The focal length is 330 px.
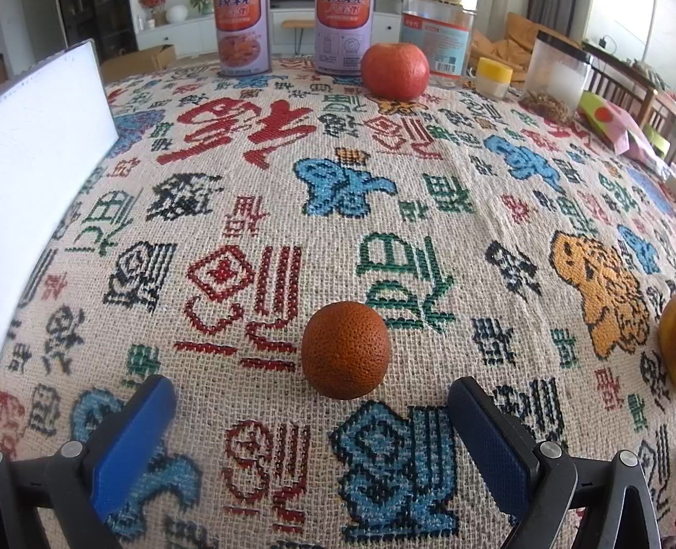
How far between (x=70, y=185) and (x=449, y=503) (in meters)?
0.276

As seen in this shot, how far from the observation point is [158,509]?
0.076 meters

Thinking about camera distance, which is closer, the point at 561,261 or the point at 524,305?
the point at 524,305

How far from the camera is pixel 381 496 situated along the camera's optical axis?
0.088 m

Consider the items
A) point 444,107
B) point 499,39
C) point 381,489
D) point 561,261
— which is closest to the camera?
point 381,489

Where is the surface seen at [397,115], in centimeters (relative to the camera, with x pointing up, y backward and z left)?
(13.9, -25.8, -5.4)

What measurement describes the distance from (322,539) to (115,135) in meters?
0.311

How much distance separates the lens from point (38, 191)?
129mm

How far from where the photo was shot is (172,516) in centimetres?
7.5

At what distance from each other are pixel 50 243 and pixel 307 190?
0.550ft

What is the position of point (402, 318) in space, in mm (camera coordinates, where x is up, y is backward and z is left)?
(-18, -131, -27)

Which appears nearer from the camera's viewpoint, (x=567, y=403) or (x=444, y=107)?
(x=567, y=403)

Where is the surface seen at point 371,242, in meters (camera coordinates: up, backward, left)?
(0.015, -0.157, -0.016)

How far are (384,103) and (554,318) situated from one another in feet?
0.780

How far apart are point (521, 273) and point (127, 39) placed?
3219 millimetres

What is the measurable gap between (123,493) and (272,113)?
0.269m

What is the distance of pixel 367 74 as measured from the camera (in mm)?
266

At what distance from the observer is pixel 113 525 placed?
0.220 feet

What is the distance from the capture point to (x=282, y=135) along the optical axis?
22.0cm

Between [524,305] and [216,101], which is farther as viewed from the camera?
[216,101]

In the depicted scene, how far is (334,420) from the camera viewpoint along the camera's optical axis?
4.09 inches

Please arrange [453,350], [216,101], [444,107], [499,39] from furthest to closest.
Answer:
[499,39] > [444,107] > [216,101] > [453,350]

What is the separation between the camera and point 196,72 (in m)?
0.340
